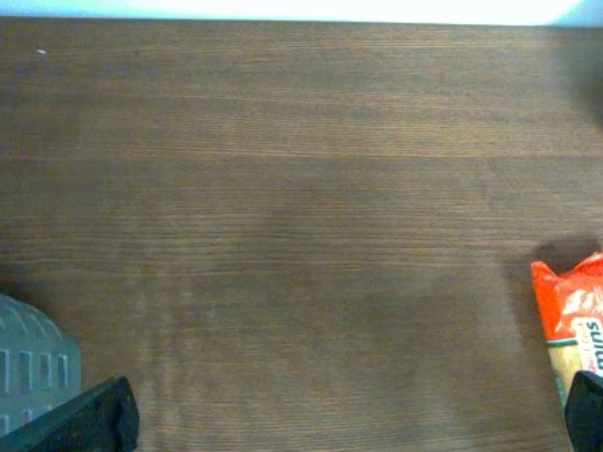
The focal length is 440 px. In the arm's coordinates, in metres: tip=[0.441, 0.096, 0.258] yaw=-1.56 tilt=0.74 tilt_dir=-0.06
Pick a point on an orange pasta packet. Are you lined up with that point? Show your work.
Orange pasta packet: at (591, 311)
Where the gripper would land if lowered straight down: (333, 377)
Offset right in the image ≈ 0.194 m
Offset up in the image ≈ 0.050 m
Image right, in the arm's axes = (cos(yaw), sin(yaw)) = (cos(-1.56), sin(-1.56)) = (0.011, -1.000)
Image up, in the arm's axes = (-sin(yaw), cos(yaw)) = (1.000, 0.011)
Move = offset right × image right + offset up × image up = 0.194 × (0.011, -1.000) + 0.050 × (1.000, 0.011) = (0.052, -0.193) m
Goal = tip + move = (0.441, 0.096) + (0.052, -0.193) = (0.493, -0.097) m
Length of the move = √(0.052² + (-0.193)²) = 0.200 m
Lined up (within 0.02 m)? 0.200 ≥ 0.02, so no
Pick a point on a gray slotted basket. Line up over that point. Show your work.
Gray slotted basket: at (0, 358)
Where the gripper would land if lowered straight down: (333, 377)
Offset right in the image ≈ -0.180 m
Offset up in the image ≈ 0.010 m
Image right, in the arm's axes = (cos(yaw), sin(yaw)) = (cos(-1.56), sin(-1.56)) = (0.011, -1.000)
Image up, in the arm's axes = (-sin(yaw), cos(yaw)) = (1.000, 0.011)
Move = offset right × image right + offset up × image up = -0.180 × (0.011, -1.000) + 0.010 × (1.000, 0.011) = (0.008, 0.180) m
Goal = tip + move = (0.441, 0.096) + (0.008, 0.180) = (0.449, 0.276) m
Length of the move = √(0.008² + 0.180²) = 0.180 m
Already lined up (within 0.02 m)? 0.180 ≥ 0.02, so no
